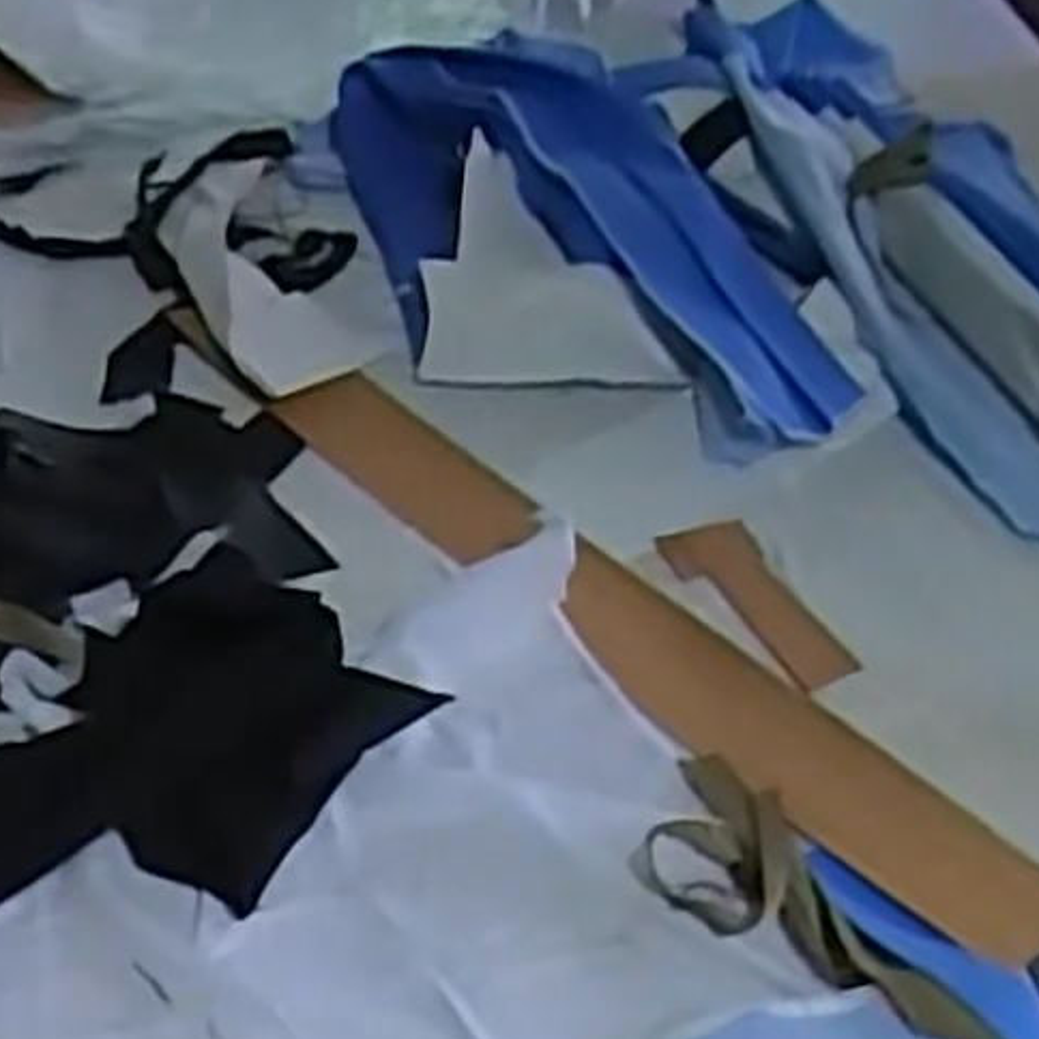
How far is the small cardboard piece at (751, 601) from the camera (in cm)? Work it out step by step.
Edge pixels: (689, 529), (839, 680)
Real span ≈ 8.7 cm
Span in pixels = √((839 - 689)² + (680 - 529)²) = 213 px
Focal length ≈ 1670 px
Depth = focal length · real span / span in pixels = 1670 · 8.7 / 213 = 68.2 cm
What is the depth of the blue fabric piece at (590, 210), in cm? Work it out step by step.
Edge pixels: (429, 48), (725, 455)
Real span ≈ 24.6 cm
Span in pixels = √((725 - 429)² + (455 - 48)²) = 503 px
Depth = focal length · real span / span in pixels = 1670 · 24.6 / 503 = 81.7 cm
